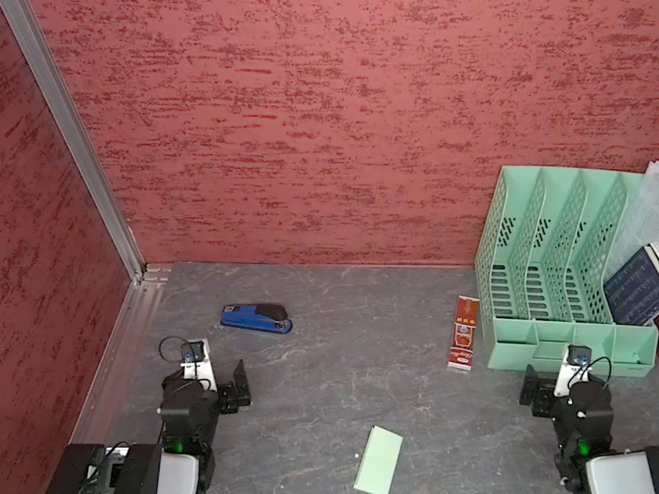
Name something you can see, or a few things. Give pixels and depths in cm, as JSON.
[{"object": "blue black stapler", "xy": [254, 316], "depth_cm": 108.6}, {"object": "dark blue booklet", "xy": [637, 289], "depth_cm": 101.8}, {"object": "green plastic file organizer", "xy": [544, 259], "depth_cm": 122.1}, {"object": "red card box", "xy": [461, 348], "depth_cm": 106.8}]
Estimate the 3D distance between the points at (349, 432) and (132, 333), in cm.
56.8
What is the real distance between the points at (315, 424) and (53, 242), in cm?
59.7
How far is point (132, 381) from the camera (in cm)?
103.0
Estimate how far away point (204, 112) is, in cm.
95.1
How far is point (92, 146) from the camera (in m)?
1.01
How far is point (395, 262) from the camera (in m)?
1.26
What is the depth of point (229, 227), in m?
1.18
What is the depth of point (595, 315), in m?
1.10
